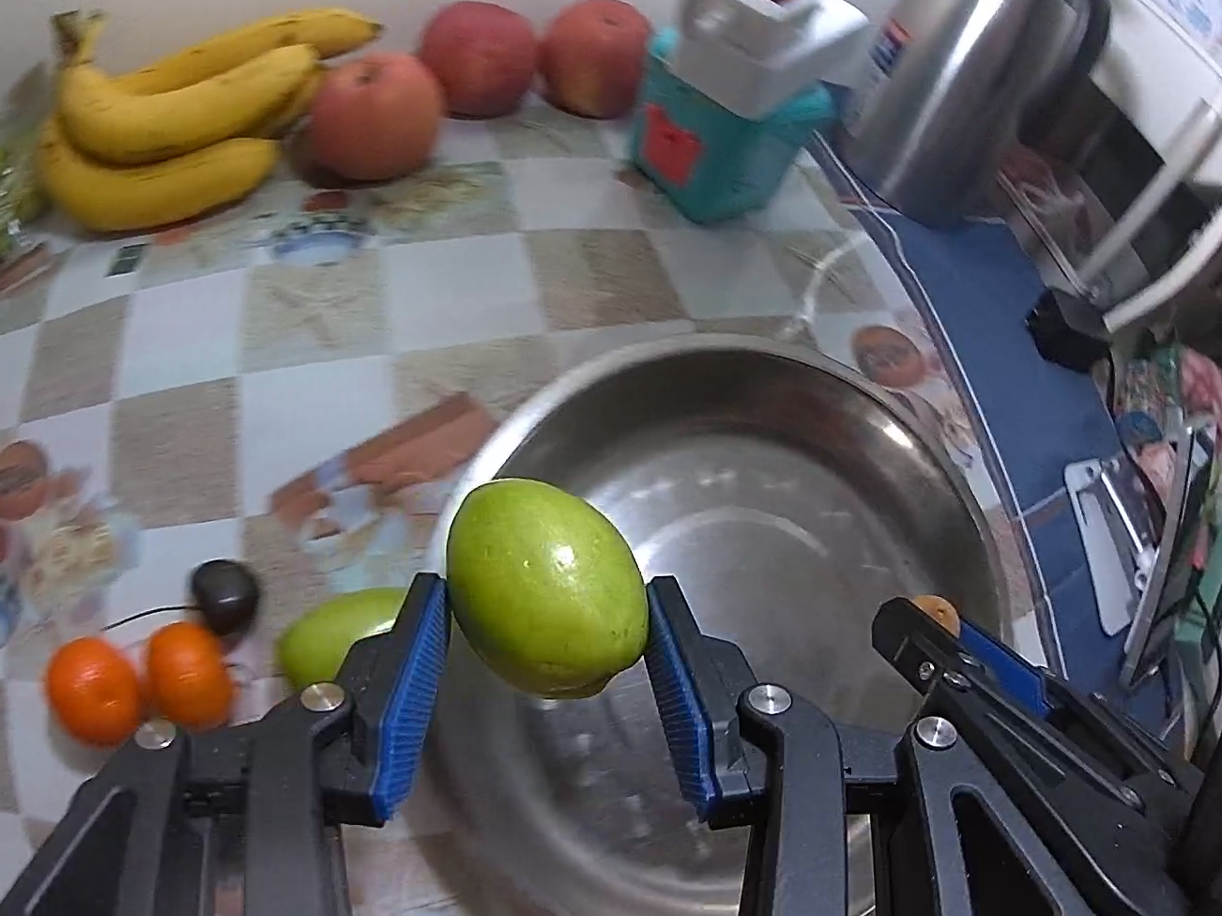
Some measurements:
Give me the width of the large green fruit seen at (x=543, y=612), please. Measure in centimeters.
3.8 cm
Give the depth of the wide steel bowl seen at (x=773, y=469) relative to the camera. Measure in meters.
0.226 m
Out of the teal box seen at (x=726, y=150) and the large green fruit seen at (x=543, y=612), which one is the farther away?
The teal box
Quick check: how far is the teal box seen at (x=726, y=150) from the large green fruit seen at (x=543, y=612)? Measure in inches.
9.2 in
